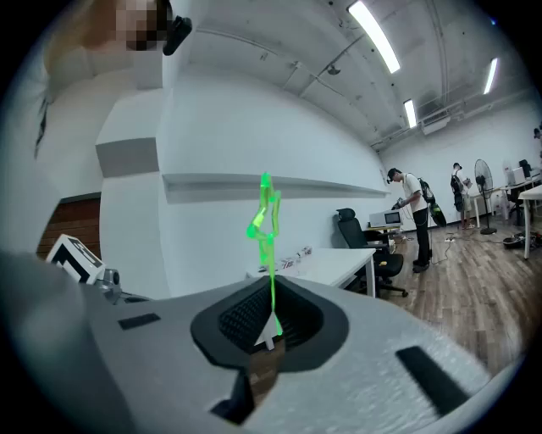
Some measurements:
camera to pixel x=303, y=207 distance pls
I need it in meters. Answer: Estimated at 1.38 m.
If I drew a straight line from pixel x=265, y=116 to pixel x=303, y=207, how long would it be (meters)? Answer: roughly 1.08 m
What's the range from the camera to pixel x=373, y=219 (meters)? Answer: Looks like 1.93 m.
Kindly provide the distance between pixel x=358, y=124 and pixel x=378, y=225. I need it in meters. Answer: Best guess: 2.60 m.
What depth would a depth sensor at the camera report for pixel x=376, y=190 (meters)? Answer: Roughly 2.56 m.
From the camera's point of view, which is nearer: pixel x=378, y=225 or pixel x=359, y=264? Answer: Looks like pixel x=359, y=264.
